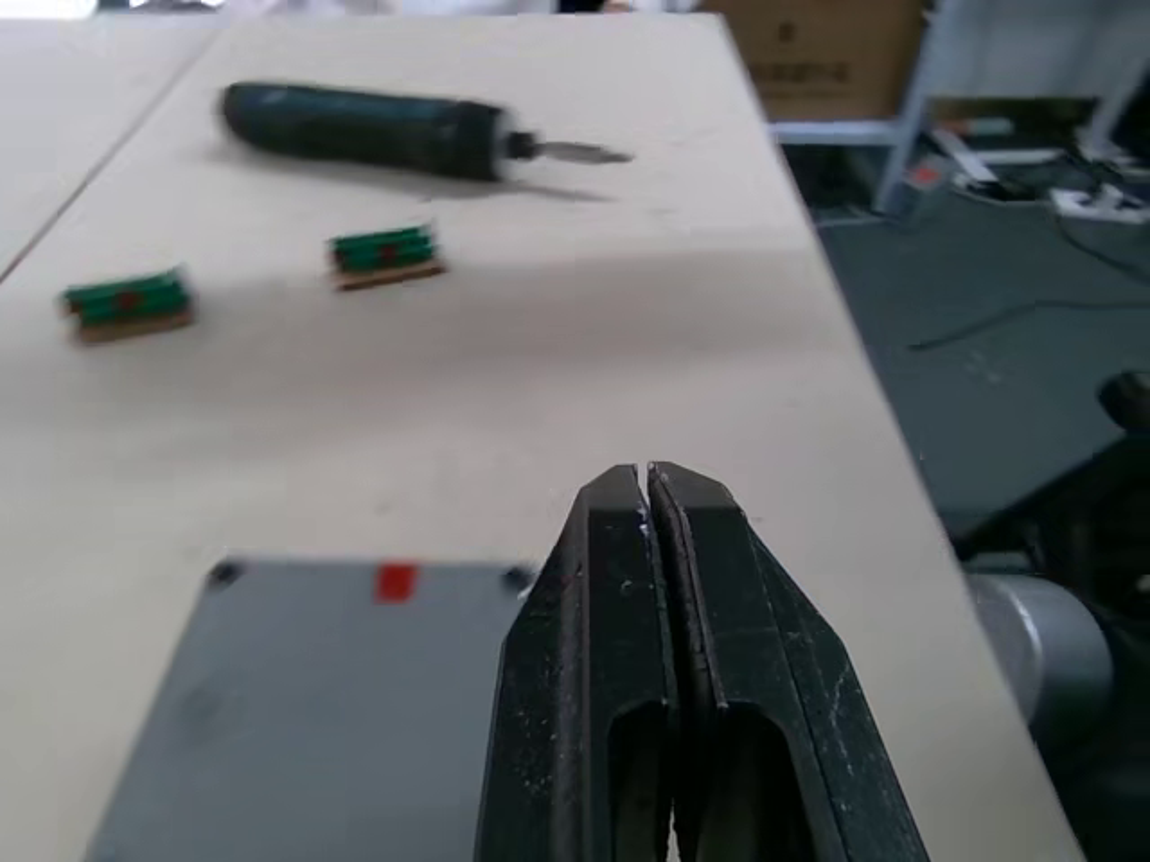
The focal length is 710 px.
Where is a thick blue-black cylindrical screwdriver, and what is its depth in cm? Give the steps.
Position in the image: (433, 135)
Edges: (222, 108), (628, 160)
Apparent size = √((628 - 222)² + (160 - 108)²) = 409 px
Actual size ≈ 22.4 cm
Depth = focal length × actual size / apparent size = 710 × 22.4 / 409 = 38.9 cm
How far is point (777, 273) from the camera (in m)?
0.333
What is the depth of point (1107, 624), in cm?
31.9
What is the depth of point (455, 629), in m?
0.151
